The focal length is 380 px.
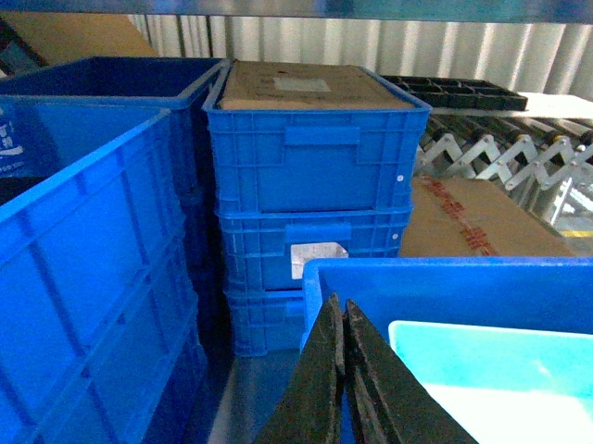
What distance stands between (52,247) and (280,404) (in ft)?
0.960

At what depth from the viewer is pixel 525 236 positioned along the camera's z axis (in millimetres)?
826

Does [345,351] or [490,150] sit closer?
[345,351]

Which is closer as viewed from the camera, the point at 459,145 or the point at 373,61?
the point at 459,145

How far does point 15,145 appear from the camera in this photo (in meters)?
0.531

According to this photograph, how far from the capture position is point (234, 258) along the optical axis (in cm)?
60.9

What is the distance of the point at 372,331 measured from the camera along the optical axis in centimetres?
8.5

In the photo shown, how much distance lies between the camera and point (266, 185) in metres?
0.558

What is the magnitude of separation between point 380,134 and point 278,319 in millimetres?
371

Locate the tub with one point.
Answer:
(491, 355)

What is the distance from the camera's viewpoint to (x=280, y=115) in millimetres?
511

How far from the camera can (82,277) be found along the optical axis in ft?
1.077

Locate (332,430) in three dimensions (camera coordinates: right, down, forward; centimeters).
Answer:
(0.5, 3.7, 6.8)

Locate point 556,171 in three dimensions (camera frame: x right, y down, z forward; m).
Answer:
(0.722, -0.167, 1.086)

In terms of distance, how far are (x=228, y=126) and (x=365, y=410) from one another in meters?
0.479

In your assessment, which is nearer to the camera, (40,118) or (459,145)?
(40,118)

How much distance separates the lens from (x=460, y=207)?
91.9cm
